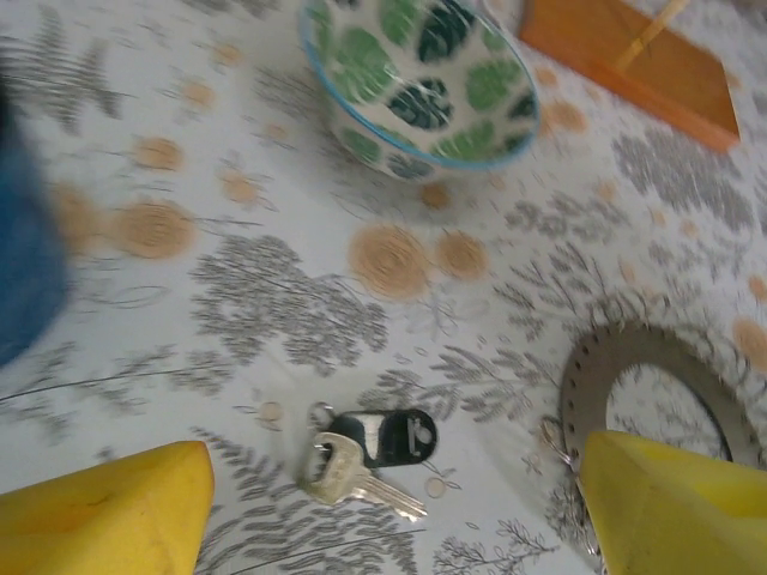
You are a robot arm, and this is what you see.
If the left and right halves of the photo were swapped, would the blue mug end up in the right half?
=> yes
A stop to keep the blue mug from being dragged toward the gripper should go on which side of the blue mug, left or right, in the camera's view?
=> right
